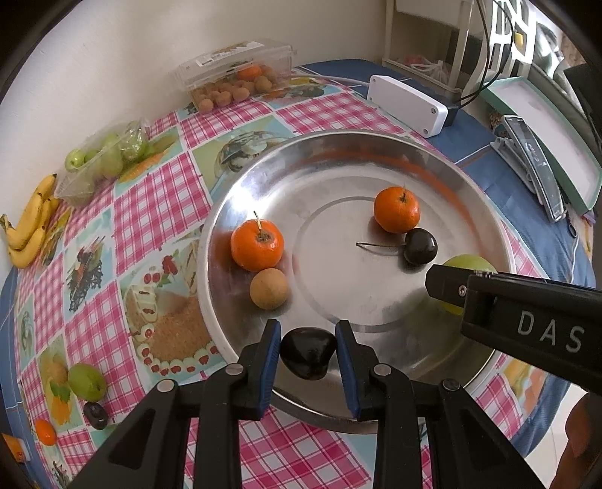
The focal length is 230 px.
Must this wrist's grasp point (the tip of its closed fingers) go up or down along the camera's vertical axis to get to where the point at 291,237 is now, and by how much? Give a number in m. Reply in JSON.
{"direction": "up", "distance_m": 0.056}

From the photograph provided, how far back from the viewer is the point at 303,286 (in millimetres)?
162

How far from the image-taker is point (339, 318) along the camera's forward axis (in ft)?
0.50

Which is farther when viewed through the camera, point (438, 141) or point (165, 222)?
point (438, 141)

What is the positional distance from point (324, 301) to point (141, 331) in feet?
0.51

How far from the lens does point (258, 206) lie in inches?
7.10

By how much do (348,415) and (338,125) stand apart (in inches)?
11.22

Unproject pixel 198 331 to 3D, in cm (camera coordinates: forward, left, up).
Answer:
(15.3, 7.8, -4.9)

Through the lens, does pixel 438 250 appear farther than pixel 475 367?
Yes

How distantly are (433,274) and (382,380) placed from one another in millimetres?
73

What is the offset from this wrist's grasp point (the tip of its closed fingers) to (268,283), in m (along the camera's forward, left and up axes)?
(0.012, 0.022, 0.023)

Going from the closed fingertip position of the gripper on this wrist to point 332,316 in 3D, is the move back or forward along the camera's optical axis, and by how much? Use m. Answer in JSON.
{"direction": "forward", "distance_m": 0.022}

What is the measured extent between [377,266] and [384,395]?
113mm

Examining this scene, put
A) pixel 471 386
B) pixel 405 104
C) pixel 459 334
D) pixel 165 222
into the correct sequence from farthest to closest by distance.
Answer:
1. pixel 405 104
2. pixel 165 222
3. pixel 459 334
4. pixel 471 386

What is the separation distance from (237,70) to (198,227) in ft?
0.78

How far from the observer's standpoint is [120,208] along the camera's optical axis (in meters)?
0.21

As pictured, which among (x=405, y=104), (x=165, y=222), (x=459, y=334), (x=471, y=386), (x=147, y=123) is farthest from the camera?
(x=147, y=123)

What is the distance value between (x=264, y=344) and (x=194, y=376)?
91mm

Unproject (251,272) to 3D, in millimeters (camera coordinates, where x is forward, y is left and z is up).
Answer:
(162, 38, -6)

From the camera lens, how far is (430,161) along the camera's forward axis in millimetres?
173

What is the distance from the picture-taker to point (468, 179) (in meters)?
0.16

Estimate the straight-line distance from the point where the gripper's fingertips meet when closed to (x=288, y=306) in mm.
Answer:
29

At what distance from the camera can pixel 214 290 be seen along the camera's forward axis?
0.443 ft

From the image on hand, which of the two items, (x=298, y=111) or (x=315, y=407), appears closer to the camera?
(x=315, y=407)

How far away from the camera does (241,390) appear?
6.8cm

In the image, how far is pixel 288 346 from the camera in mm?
109

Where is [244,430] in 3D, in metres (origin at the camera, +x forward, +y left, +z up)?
(0.122, 0.040, -0.111)
